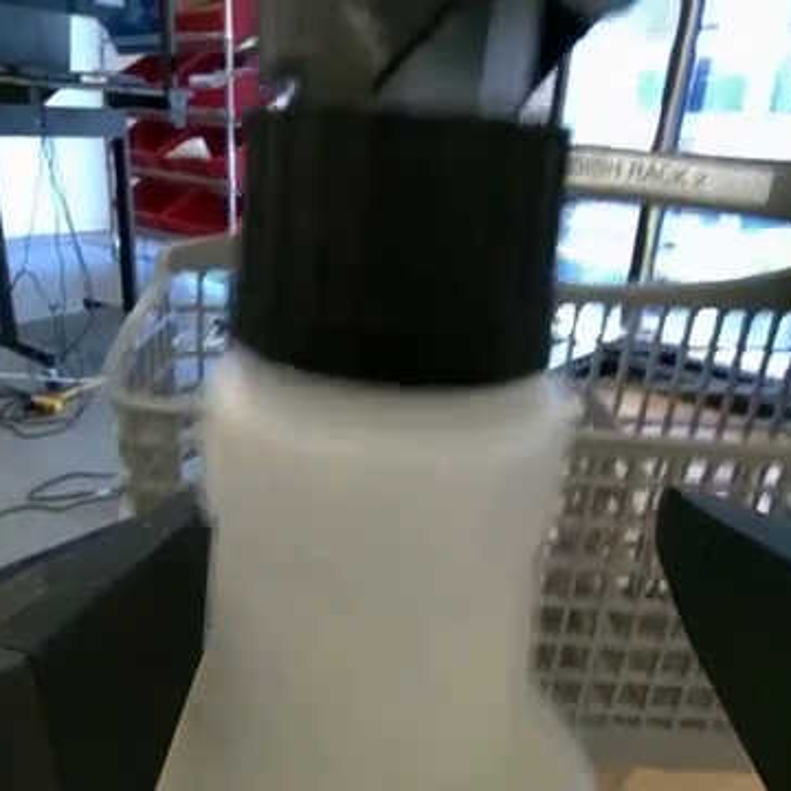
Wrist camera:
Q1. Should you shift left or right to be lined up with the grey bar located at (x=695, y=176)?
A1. right

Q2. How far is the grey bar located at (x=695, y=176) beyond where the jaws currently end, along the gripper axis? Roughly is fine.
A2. ~7 inches

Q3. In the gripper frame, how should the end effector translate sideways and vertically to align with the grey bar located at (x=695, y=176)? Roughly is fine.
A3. 4 inches right, 2 inches up

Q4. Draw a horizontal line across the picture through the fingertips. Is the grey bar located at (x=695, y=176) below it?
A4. no

